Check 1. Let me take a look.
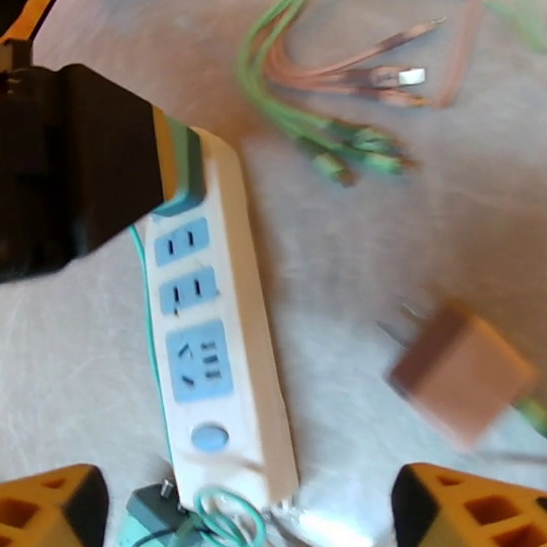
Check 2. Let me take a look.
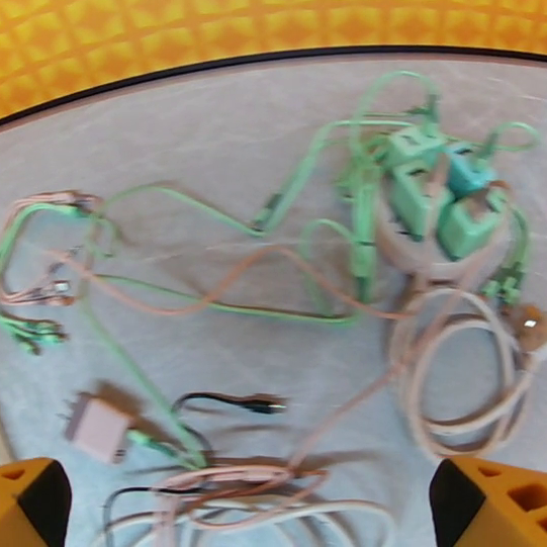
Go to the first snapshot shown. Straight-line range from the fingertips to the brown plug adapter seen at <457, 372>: 8 cm.
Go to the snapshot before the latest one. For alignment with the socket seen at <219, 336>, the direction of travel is left.
